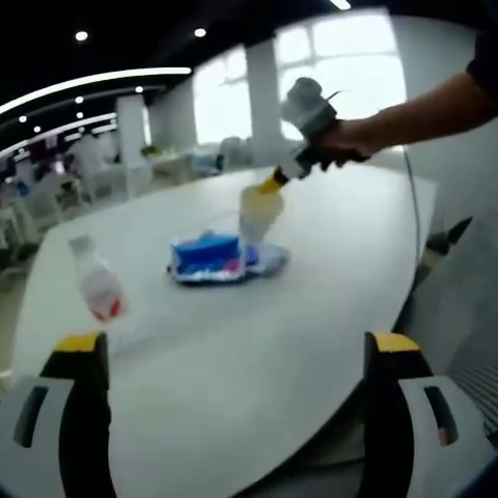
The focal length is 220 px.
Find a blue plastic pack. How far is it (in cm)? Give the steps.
Position in the image: (216, 258)
Endpoints: (171, 257), (287, 257)
Span in pixels = 287 - 171 = 116 px
Actual span ≈ 24.1 cm
Depth = focal length × actual span / span in pixels = 220 × 24.1 / 116 = 45.7 cm
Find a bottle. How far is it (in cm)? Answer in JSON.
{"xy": [101, 285], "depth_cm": 22.6}
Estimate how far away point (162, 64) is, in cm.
349.0
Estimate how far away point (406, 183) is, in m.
1.100
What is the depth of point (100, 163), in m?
2.084
